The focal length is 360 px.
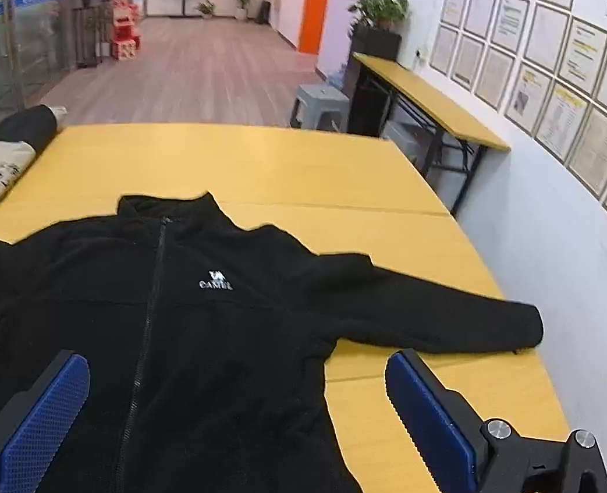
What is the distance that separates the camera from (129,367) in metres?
0.39

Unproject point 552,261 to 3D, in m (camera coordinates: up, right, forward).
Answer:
(-0.062, 1.159, 1.363)

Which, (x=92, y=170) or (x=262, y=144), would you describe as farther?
(x=262, y=144)

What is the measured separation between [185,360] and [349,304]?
276mm

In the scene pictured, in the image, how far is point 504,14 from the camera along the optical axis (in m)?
1.46

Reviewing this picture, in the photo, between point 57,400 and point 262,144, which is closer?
point 57,400

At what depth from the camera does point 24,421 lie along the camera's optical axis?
5.9 centimetres

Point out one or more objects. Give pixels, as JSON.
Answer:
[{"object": "grey stool", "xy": [321, 105]}, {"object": "narrow side table", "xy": [423, 98]}]

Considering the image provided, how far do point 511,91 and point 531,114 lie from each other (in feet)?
0.63

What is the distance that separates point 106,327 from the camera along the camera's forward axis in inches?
16.46

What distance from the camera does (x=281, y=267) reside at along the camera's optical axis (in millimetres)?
597

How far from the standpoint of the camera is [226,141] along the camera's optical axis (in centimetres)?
100.7

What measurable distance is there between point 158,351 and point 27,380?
17.8 centimetres

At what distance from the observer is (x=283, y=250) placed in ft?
2.04

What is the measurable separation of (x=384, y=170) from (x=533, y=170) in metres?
0.97

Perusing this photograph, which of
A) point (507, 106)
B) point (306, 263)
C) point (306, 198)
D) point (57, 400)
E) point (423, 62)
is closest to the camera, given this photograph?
point (57, 400)

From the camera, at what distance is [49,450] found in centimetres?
6.6

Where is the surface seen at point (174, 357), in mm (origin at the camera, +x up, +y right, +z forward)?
(-140, -159, 415)
